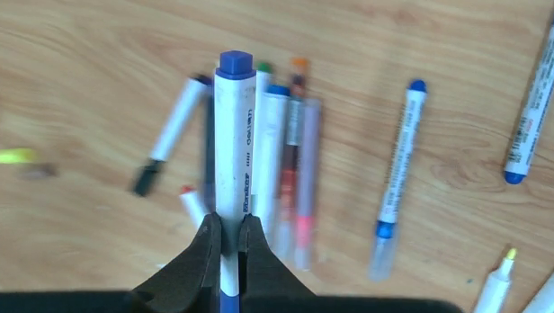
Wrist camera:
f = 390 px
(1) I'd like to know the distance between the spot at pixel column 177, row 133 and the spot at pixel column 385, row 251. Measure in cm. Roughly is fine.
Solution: 17
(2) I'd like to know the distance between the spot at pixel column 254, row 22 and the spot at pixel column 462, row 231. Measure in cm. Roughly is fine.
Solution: 20
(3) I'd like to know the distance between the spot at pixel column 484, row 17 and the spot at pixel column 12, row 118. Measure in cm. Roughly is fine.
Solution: 37
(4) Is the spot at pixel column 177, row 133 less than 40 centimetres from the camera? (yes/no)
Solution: Yes
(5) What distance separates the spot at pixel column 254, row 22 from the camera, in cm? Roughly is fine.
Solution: 27
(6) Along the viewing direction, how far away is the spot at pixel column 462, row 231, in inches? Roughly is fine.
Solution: 10
